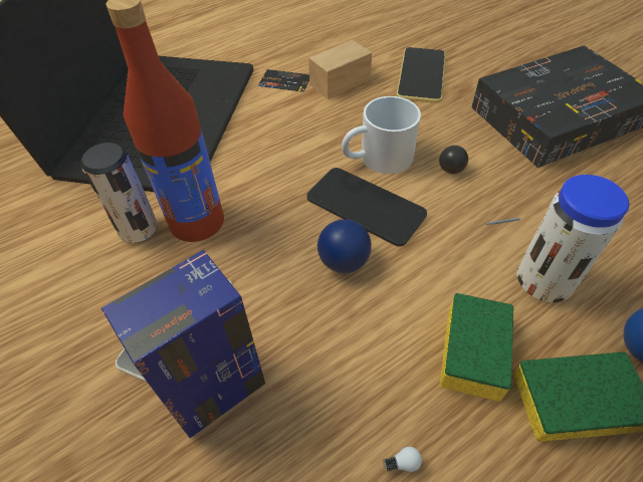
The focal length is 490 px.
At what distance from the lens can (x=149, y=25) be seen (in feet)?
3.330

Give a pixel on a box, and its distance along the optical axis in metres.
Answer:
(561, 104), 0.728 metres

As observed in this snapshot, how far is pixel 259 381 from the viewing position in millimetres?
511

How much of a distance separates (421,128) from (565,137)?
21.1 cm

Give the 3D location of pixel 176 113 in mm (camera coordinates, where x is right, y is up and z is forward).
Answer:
(-151, 133, 508)

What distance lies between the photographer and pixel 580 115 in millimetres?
711

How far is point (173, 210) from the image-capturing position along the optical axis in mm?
604

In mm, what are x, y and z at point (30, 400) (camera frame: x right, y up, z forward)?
(-311, -170, 520)

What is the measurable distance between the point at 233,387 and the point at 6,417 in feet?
0.812

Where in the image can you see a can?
(120, 191)

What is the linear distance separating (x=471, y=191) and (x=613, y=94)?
0.909ft

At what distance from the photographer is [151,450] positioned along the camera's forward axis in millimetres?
485

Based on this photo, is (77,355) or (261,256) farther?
(261,256)

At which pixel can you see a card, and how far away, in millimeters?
(284,80), 879 millimeters

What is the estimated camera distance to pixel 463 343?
1.667 ft

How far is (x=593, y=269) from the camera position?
610 mm

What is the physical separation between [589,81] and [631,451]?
0.551 meters

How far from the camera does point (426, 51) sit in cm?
91.6

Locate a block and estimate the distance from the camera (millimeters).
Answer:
(340, 68), 811 millimeters

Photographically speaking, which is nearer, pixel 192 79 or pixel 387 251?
pixel 387 251
